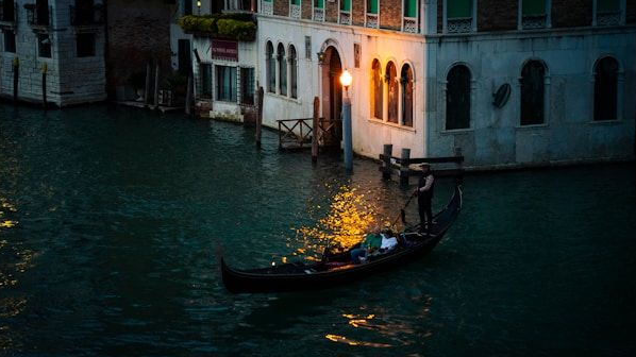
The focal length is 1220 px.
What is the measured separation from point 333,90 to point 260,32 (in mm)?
5908

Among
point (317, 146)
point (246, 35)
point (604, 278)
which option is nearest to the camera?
point (604, 278)

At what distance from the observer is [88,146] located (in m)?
41.2

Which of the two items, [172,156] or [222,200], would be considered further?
[172,156]

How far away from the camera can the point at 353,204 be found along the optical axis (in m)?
31.4

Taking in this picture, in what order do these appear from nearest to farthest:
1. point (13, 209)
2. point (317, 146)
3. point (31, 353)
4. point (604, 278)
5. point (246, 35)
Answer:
point (31, 353), point (604, 278), point (13, 209), point (317, 146), point (246, 35)

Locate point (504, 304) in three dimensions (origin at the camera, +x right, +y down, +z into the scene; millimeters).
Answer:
(3523, 2379, 23017)

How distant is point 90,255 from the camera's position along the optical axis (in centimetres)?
2703

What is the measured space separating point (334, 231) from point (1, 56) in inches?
1225

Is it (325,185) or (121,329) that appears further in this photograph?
(325,185)

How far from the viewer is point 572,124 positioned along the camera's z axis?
35.1 m

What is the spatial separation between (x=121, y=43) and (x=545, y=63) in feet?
79.3

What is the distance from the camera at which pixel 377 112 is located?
36817mm

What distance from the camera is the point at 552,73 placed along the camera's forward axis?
114 ft

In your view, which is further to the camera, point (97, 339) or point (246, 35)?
point (246, 35)

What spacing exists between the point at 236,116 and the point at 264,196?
1384 centimetres

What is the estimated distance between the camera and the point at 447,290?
24004mm

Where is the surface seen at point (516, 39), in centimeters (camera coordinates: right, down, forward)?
(555, -388, 3413)

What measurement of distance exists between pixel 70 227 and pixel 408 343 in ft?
38.3

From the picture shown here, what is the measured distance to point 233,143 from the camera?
1619 inches

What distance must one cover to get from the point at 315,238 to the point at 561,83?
35.0 feet

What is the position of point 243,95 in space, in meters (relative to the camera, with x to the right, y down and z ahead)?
(-2.83, -3.15, 46.11)

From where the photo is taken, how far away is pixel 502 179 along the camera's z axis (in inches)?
1332
